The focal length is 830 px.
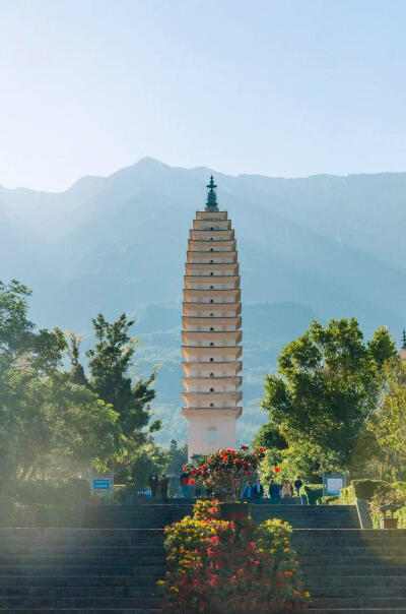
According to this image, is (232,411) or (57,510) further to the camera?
(232,411)

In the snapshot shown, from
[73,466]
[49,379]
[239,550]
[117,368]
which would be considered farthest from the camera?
[117,368]

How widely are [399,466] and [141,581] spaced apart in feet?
90.8

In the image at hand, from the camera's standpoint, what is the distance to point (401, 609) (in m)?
19.0

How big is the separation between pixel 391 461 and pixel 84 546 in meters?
26.9

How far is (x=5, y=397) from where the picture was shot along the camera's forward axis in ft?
105

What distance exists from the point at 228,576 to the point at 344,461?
96.0 ft

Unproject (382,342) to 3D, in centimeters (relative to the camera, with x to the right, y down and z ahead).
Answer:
(1041, 203, 4809)

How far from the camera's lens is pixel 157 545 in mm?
22406

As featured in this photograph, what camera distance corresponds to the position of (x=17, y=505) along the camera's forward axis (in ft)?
89.1

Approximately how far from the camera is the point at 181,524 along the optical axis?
21719 millimetres

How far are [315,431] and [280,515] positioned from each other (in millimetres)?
18870

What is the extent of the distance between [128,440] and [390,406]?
23950mm

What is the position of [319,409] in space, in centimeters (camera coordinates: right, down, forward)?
(662, 581, 4712)

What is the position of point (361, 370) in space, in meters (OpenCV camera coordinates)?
(9.13, 3.65, 47.56)

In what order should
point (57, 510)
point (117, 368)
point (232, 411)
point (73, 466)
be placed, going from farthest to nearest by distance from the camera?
point (232, 411) > point (117, 368) > point (73, 466) > point (57, 510)

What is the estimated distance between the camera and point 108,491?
135 ft

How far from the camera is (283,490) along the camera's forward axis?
58.5 metres

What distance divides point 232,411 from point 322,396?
105ft

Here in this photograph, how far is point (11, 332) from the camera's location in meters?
36.0

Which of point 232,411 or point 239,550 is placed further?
point 232,411

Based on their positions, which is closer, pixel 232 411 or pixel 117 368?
pixel 117 368

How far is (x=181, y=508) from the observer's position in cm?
3022
